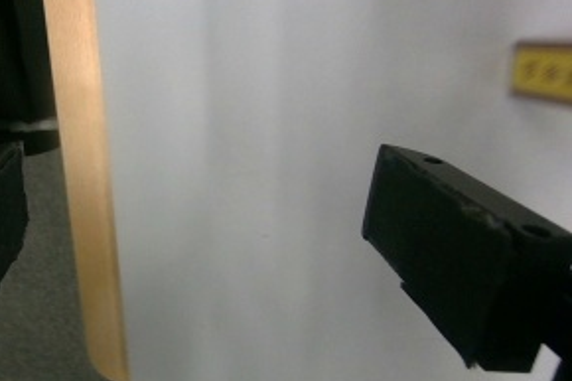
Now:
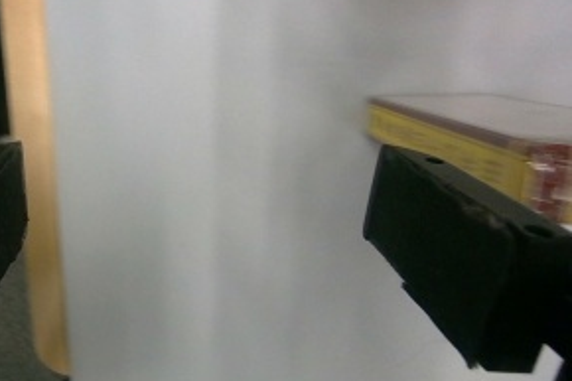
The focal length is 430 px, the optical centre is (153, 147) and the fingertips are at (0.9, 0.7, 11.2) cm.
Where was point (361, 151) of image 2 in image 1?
[503, 114]
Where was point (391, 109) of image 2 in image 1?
[554, 49]
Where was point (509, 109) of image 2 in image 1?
out of view
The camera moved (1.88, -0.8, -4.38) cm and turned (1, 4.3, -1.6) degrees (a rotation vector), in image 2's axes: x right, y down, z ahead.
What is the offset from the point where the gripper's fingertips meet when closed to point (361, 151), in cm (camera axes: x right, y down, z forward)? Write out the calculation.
Same point in image 1: (503, 114)
Lens distortion: small
Without the rotation = (503, 114) rotated by (-1, -4.3, 1.6) degrees = (453, 132)
Parallax in x = 453 - 361 = 92 px
Pixels from centre = 453 - 153 = 300 px
Depth = (focal length * move right - pixels from centre * move ahead) / parallax = (430 * 1.88 - 300 * (-4.38)) / 92 = (808.4 - (-1314)) / 92 = 2122.4 / 92 = 23.1 cm
Right of the camera = (x - centre x) * depth / focal length = (361 - 153) * 23.1 / 430 = 11.2 cm
Down from the camera = (y - centre y) * depth / focal length = (151 - 147) * 23.1 / 430 = 0.2 cm
From the fingertips = (right, down, depth) - fingertips = (11.2, 0.2, 23.1) - (0.9, 0.7, 11.2) = (10.3, -0.5, 11.9) cm
Between the fingers? no
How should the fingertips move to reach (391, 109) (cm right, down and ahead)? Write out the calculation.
Same point in image 1: (554, 49)
Lens distortion: small
Without the rotation = (554, 49) rotated by (-1, -4.3, 1.6) degrees = (499, 73)
Parallax in x = 499 - 391 = 108 px
Pixels from centre = 499 - 153 = 346 px
Depth = (focal length * move right - pixels from centre * move ahead) / parallax = (430 * 1.88 - 346 * (-4.38)) / 108 = (808.4 - (-1515.48)) / 108 = 2323.88 / 108 = 21.5 cm
Right of the camera = (x - centre x) * depth / focal length = (391 - 153) * 21.5 / 430 = 11.9 cm
Down from the camera = (y - centre y) * depth / focal length = (109 - 147) * 21.5 / 430 = -1.9 cm
From the fingertips = (right, down, depth) - fingertips = (11.9, -1.9, 21.5) - (0.9, 0.7, 11.2) = (11.0, -2.6, 10.3) cm
Between the fingers? no
